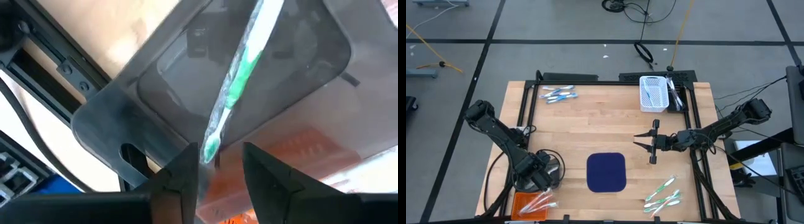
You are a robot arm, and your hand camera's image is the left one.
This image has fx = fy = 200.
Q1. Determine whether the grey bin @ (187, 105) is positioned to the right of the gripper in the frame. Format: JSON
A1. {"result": false}

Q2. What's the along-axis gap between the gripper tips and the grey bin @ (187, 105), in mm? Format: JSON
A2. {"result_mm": 103}

